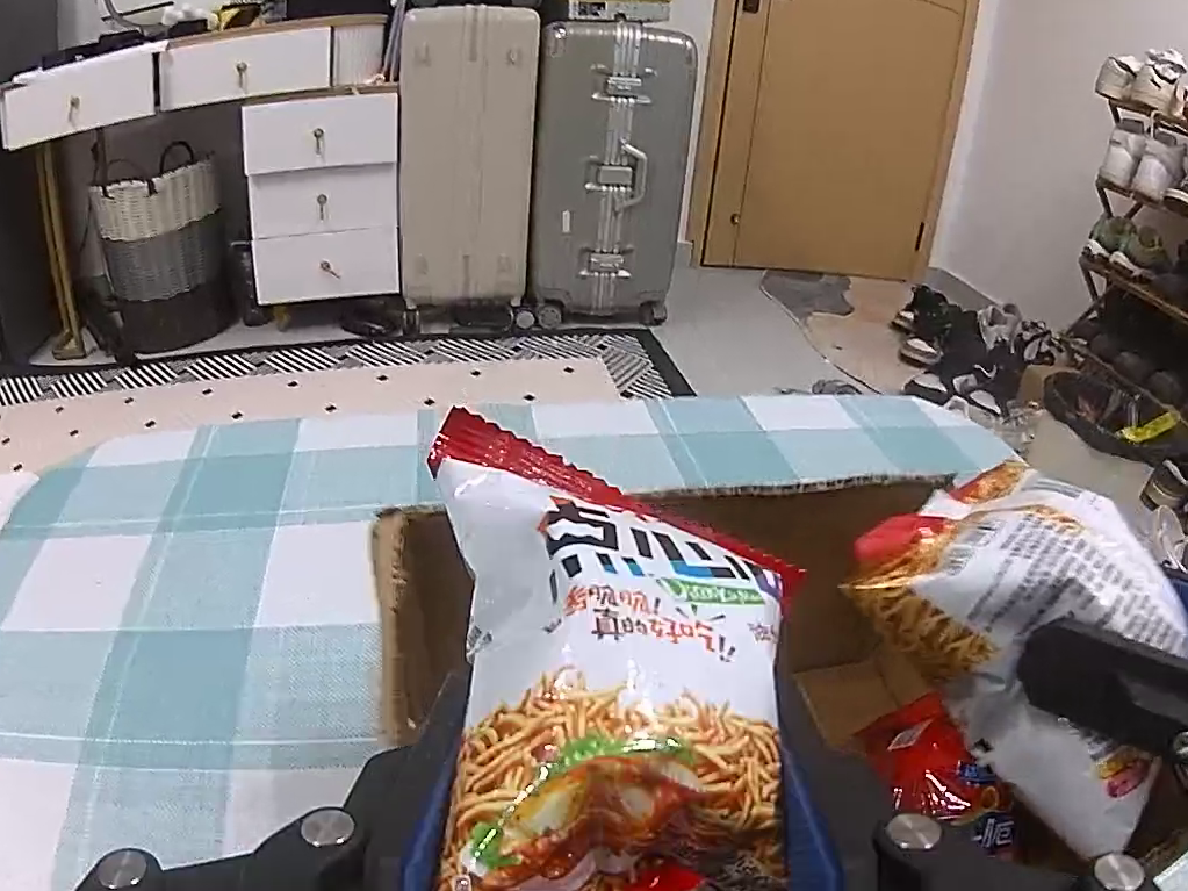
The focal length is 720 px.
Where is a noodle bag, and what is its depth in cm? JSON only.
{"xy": [619, 735], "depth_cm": 9.1}
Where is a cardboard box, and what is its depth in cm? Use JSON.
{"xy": [419, 579], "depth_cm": 22.7}
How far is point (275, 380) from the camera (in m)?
1.52
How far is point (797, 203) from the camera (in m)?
2.76
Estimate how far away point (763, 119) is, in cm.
250.3
